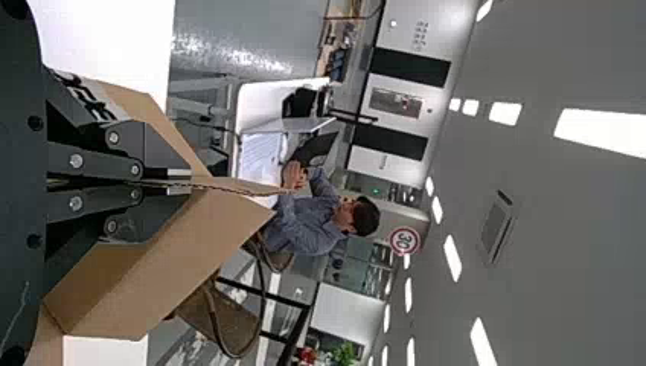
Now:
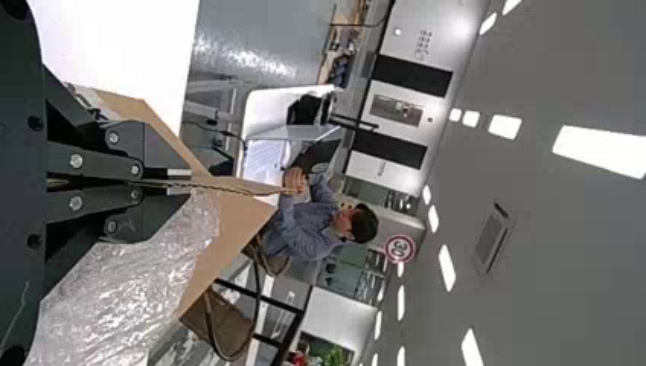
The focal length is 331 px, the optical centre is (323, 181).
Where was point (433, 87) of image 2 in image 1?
[431, 78]
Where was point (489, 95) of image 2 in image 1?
[488, 82]
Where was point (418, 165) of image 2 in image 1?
[419, 157]
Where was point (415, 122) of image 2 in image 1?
[414, 114]
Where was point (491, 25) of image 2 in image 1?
[487, 11]
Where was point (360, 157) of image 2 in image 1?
[361, 151]
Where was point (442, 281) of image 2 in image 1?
[448, 272]
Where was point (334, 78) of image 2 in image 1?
[331, 72]
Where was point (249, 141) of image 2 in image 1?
[243, 135]
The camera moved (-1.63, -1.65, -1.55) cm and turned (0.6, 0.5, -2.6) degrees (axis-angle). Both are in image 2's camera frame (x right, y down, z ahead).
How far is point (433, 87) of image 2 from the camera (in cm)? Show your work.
Match in image 1: (431, 78)
Lens distortion: small
Without the rotation = (431, 78) rotated by (-0.6, -0.5, 2.6) degrees = (432, 87)
Parallax in x = 432 - 433 = -1 px, too small to triangulate
Depth by eye ≈ 947.5 cm
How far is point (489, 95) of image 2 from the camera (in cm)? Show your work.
Match in image 1: (488, 82)
Lens distortion: small
Without the rotation = (488, 82) rotated by (-0.6, -0.5, 2.6) degrees = (488, 94)
Parallax in x = 488 - 489 = -1 px, too small to triangulate
Depth by eye ≈ 612.9 cm
